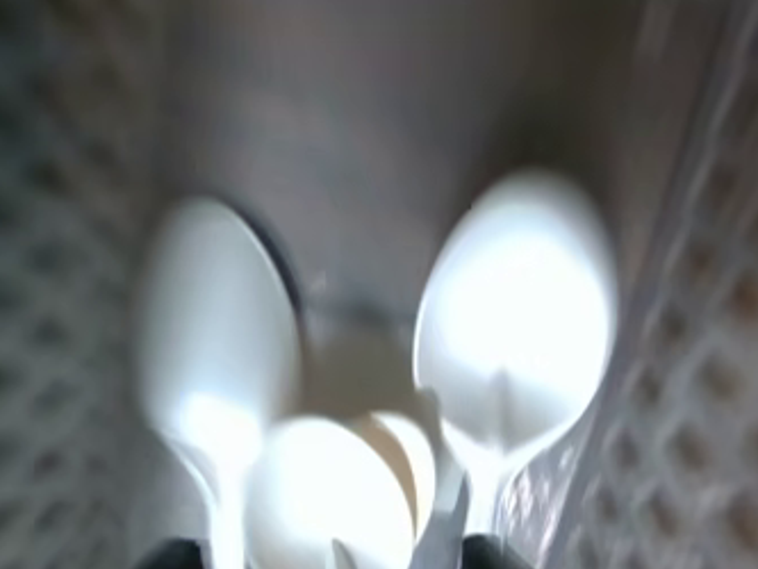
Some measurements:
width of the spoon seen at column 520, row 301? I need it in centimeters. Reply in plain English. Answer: The real-world width of the spoon seen at column 520, row 301 is close to 3.9cm.
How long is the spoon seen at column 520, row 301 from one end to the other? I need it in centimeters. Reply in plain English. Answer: The actual length of the spoon seen at column 520, row 301 is close to 6.9cm.
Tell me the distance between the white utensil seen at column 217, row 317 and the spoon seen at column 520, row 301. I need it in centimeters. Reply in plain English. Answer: The real-world distance between the white utensil seen at column 217, row 317 and the spoon seen at column 520, row 301 is approximately 6.5cm.
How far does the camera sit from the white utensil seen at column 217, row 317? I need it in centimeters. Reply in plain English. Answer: Along the camera's viewing axis, the white utensil seen at column 217, row 317 is 16.4cm out.
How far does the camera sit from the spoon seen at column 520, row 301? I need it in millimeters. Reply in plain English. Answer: The spoon seen at column 520, row 301 is at a depth of 149mm.
